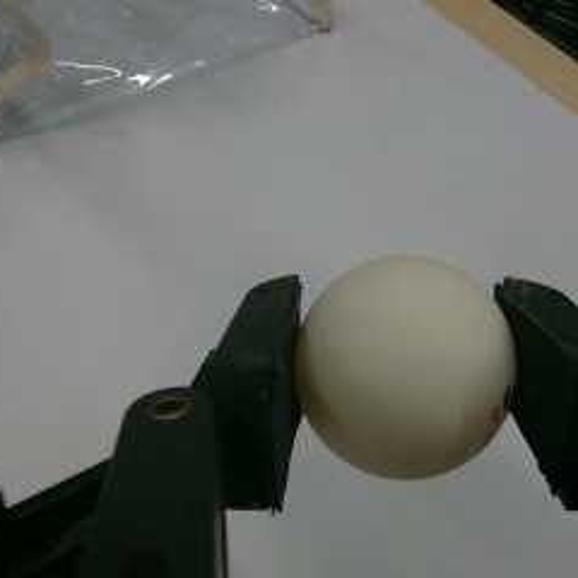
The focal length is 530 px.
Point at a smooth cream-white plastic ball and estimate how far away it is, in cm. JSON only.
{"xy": [405, 345], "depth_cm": 8.1}
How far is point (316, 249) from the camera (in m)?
0.266
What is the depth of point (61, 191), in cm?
25.7
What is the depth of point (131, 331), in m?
0.225
